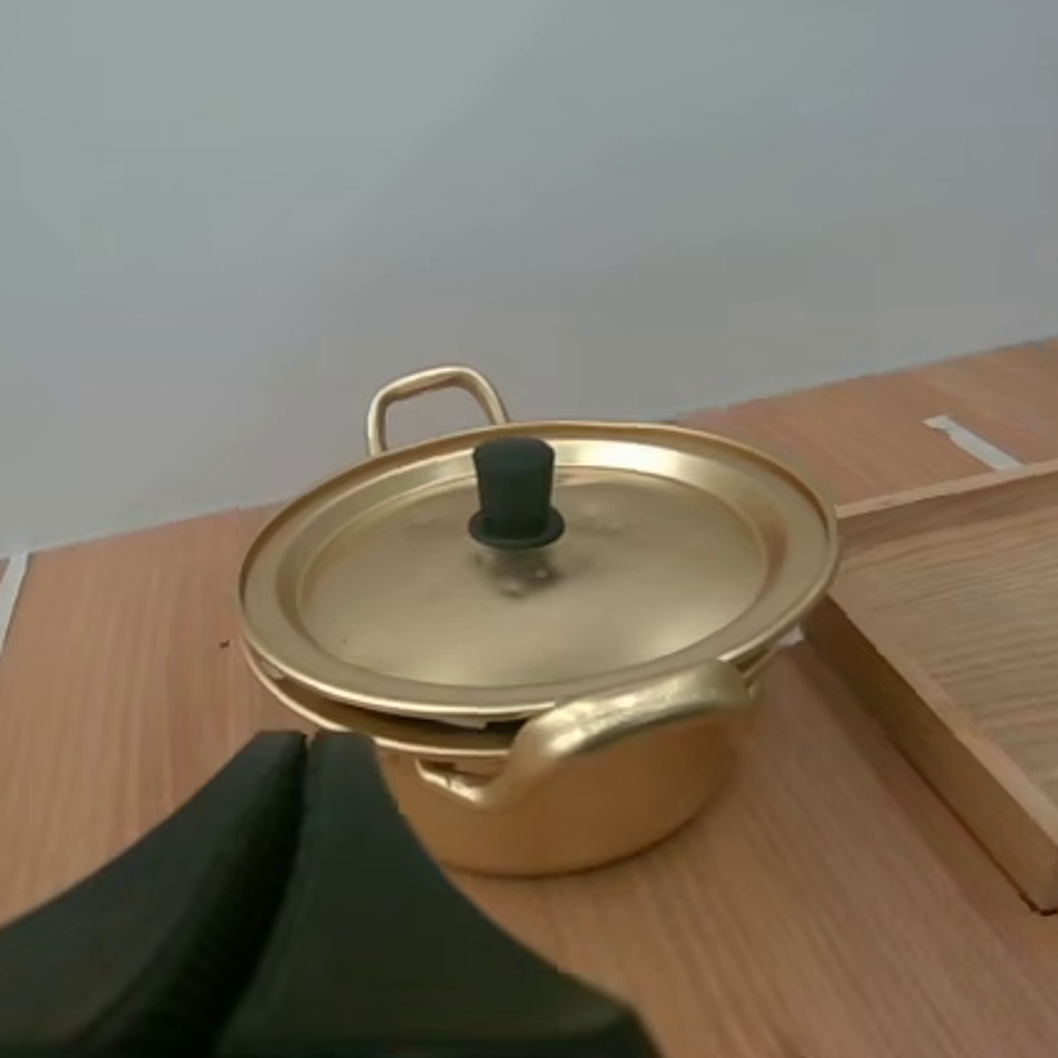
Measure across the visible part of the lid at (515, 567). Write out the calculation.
True size ≈ 16.3 cm
Edge pixels: (249, 636), (813, 490)
Size in pixels = √((813 − 249)² + (636 − 490)²) = 583 px
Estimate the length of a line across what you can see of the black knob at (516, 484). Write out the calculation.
True size ≈ 3.1 cm
Edge pixels: (516, 439), (516, 548)
Size in pixels = 548 − 439 = 109 px
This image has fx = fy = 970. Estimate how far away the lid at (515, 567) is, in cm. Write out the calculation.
Distance from the camera = focal length × true size / size in pixels = 970 × 16.3 / 583 = 27.1 cm
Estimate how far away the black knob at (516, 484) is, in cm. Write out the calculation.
Distance from the camera = focal length × true size / size in pixels = 970 × 3.1 / 109 = 27.6 cm
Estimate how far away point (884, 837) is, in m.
0.263
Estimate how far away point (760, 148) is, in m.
0.439
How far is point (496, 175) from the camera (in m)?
0.428
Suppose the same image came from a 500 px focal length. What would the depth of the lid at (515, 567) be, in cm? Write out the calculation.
Distance from the camera = focal length × true size / size in pixels = 500 × 16.3 / 583 = 14.0 cm
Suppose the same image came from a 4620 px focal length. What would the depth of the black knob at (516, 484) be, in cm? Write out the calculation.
Distance from the camera = focal length × true size / size in pixels = 4620 × 3.1 / 109 = 131.4 cm
